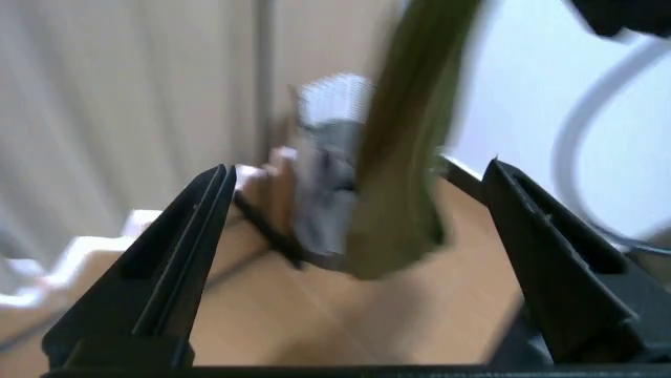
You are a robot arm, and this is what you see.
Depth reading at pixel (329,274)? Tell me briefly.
That's 105.4cm.

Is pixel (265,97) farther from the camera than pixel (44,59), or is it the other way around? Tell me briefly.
Pixel (265,97) sits farther back.

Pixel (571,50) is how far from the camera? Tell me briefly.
It's about 102.2cm away.

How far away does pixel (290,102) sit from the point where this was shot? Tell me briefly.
The camera is 120.5cm from pixel (290,102).

